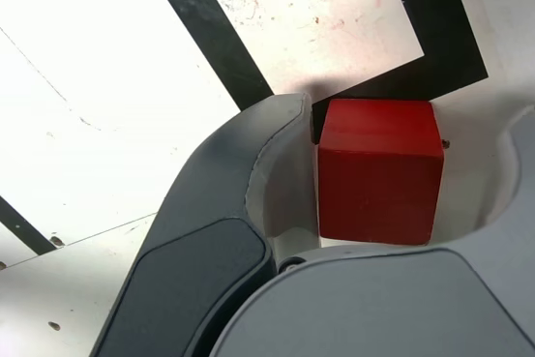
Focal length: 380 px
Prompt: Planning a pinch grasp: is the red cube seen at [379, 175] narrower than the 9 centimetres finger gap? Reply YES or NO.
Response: YES

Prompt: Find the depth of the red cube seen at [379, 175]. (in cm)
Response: approx. 12.1 centimetres

